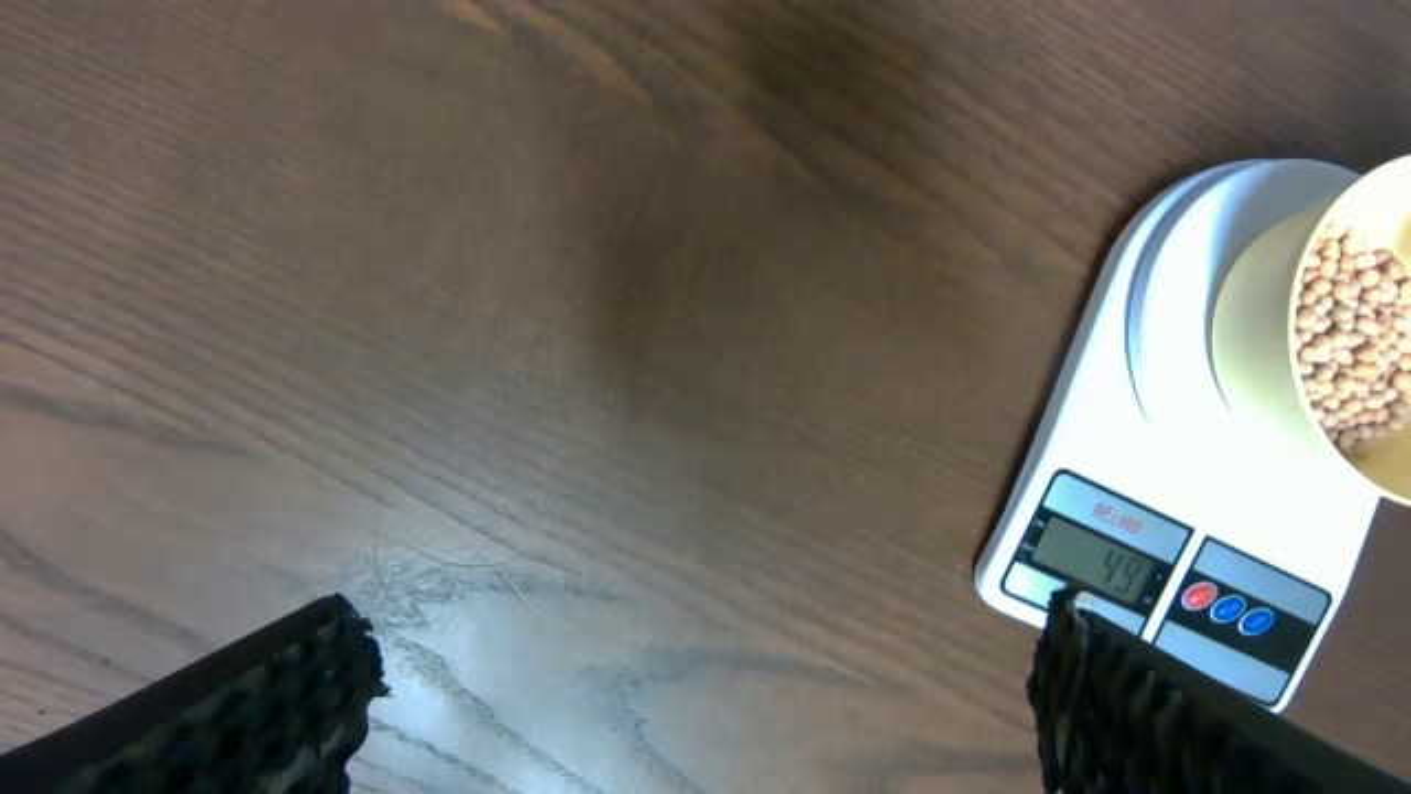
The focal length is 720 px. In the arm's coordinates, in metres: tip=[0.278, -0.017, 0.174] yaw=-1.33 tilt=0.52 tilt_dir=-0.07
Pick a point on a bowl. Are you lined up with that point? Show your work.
Bowl: pixel (1257, 301)
Going straight down, the gripper lands at: (626, 504)
Offset right in the picture: about 0.209 m
Offset up in the picture: about 0.074 m
Picture right, in the arm's axes = (cos(yaw), sin(yaw)) = (cos(-1.33), sin(-1.33)) = (0.238, -0.971)
Picture up, in the arm's axes = (-sin(yaw), cos(yaw)) = (0.971, 0.238)
Move = offset right * picture right + offset up * picture up = 0.209 * (0.238, -0.971) + 0.074 * (0.971, 0.238) = (0.122, -0.185) m
Target = tip + move = (0.278, -0.017) + (0.122, -0.185) = (0.400, -0.202) m
Distance to move = sqrt(0.122^2 + (-0.185)^2) = 0.222 m
Lined up (within 0.02 m)? 0.222 >= 0.02, so no
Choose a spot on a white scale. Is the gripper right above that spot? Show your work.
White scale: pixel (1173, 514)
Going straight down, the gripper lands at: (626, 504)
Offset right in the picture: about 0.217 m
Offset up in the picture: about -0.004 m
Picture right, in the arm's axes = (cos(yaw), sin(yaw)) = (cos(-1.33), sin(-1.33)) = (0.238, -0.971)
Picture up, in the arm's axes = (-sin(yaw), cos(yaw)) = (0.971, 0.238)
Move = offset right * picture right + offset up * picture up = 0.217 * (0.238, -0.971) + (-0.004) * (0.971, 0.238) = (0.048, -0.212) m
Target = tip + move = (0.278, -0.017) + (0.048, -0.212) = (0.326, -0.229) m
Distance to move = sqrt(0.048^2 + (-0.212)^2) = 0.217 m
Lined up (within 0.02 m)? 0.217 >= 0.02, so no
